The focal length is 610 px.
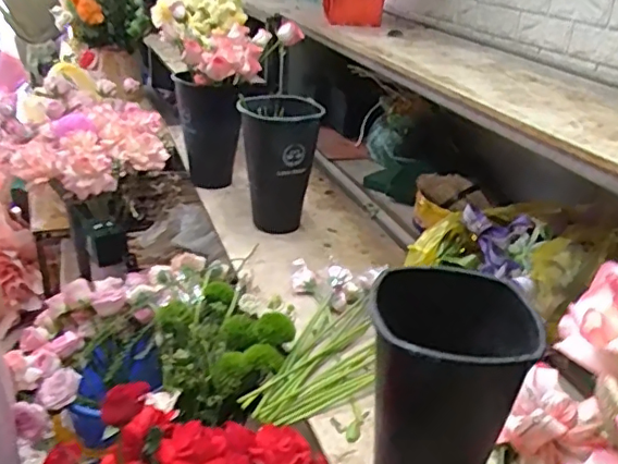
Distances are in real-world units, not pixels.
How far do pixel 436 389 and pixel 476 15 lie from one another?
4.868ft

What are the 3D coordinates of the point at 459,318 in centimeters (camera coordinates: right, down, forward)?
(17.5, 10.0, 70.4)

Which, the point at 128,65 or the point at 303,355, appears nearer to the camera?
the point at 303,355

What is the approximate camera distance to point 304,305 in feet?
3.937

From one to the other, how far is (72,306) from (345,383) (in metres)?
0.591

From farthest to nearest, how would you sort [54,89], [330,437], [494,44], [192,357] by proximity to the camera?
[54,89]
[494,44]
[192,357]
[330,437]

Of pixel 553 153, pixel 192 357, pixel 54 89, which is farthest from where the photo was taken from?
pixel 54 89

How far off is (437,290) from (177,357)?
0.558 meters

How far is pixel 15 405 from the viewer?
1.039 m

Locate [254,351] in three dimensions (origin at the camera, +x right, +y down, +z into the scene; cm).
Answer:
(-9.2, 19.8, 101.1)

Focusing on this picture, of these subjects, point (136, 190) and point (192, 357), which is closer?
point (192, 357)

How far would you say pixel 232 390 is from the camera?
3.359 ft

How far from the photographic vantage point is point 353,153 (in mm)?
2070

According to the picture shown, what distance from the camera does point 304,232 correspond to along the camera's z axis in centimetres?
150.3

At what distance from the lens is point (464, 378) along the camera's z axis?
637 mm

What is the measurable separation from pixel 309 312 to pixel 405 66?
0.668 meters

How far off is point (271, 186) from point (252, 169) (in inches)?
2.41

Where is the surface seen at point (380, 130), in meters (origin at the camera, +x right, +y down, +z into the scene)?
(0.219, -0.312, 1.861)

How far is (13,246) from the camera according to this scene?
253.5 centimetres

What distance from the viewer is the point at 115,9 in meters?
2.357

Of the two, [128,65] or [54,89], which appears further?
[128,65]

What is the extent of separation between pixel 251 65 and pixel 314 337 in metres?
0.751

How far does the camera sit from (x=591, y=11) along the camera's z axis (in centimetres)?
141.0
